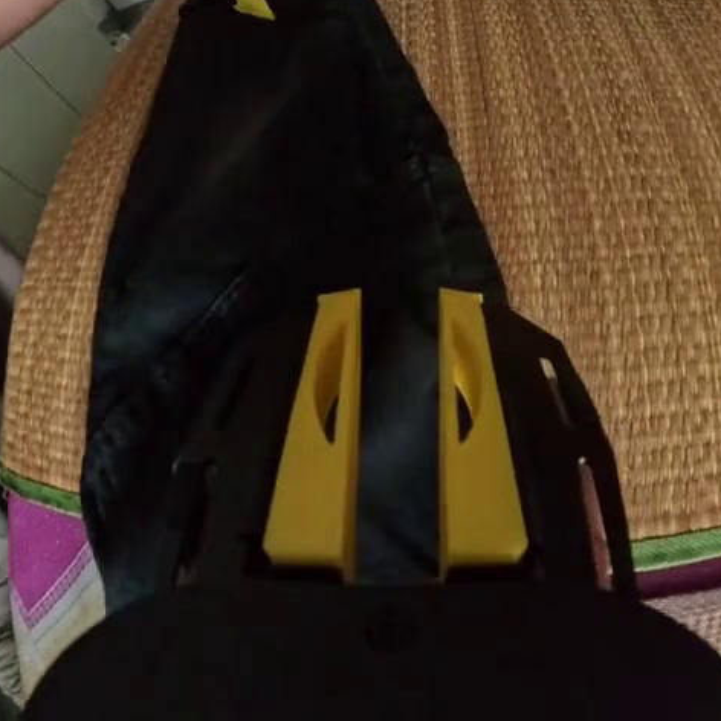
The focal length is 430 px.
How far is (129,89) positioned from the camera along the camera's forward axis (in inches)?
13.96

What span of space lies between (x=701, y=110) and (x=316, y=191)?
29.8cm

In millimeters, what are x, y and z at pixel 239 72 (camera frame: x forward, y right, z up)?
(308, -108, 235)

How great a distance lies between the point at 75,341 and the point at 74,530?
0.15 metres

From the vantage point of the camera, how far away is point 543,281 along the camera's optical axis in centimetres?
23.6

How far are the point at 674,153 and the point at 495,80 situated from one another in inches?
5.62

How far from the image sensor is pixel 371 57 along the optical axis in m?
0.29

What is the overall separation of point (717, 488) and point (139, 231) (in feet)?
1.35

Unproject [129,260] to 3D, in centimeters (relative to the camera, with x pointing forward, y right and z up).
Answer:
(28.6, -16.8, 6.7)

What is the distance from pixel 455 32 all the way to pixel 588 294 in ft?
0.81

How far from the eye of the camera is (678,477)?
0.20 metres

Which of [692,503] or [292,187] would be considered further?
[292,187]

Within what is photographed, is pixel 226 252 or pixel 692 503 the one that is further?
pixel 226 252

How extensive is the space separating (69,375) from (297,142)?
0.24 m

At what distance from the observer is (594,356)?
0.22 metres

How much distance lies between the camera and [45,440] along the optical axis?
297 mm

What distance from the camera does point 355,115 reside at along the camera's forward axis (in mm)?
276

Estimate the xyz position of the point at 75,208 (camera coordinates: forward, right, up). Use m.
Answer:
(0.331, -0.259, 0.126)

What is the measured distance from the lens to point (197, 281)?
268 millimetres

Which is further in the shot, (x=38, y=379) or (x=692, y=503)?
(x=38, y=379)

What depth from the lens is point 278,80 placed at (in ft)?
0.97
